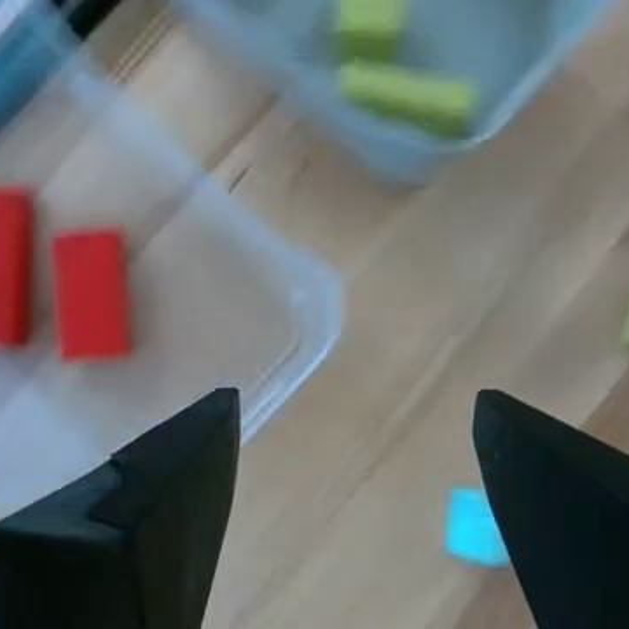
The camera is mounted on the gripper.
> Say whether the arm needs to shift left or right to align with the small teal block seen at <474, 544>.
Going by the photo, right.
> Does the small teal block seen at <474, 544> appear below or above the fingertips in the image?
The small teal block seen at <474, 544> appears below the fingertips in the image.
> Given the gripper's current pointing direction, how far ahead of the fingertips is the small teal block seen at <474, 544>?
116mm along the approach axis.
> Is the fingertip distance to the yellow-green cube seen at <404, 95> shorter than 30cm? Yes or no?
Yes.
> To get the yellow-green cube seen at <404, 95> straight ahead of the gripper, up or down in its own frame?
It's up.
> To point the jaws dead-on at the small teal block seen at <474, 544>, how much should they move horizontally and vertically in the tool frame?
You'd move 63mm to the right and 133mm down.
